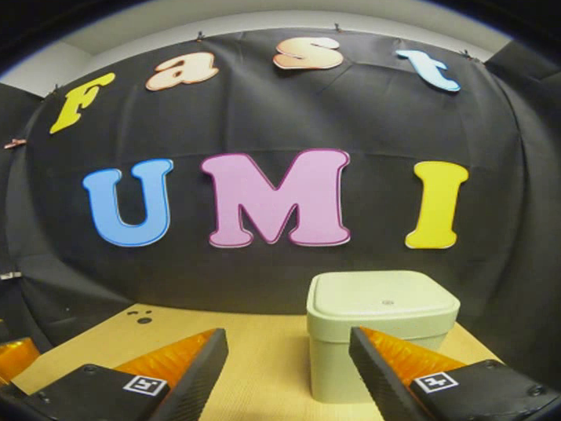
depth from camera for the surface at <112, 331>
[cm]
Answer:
Depth: 60.0 cm.
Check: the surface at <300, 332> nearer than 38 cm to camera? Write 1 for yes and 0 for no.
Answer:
0
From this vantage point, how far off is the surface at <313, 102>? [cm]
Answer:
Its depth is about 57.5 cm.
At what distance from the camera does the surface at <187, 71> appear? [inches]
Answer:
The depth is 23.4 in.
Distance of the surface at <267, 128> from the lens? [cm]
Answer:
Roughly 59.4 cm.
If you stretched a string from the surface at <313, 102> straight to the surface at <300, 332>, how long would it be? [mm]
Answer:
They're about 727 mm apart.
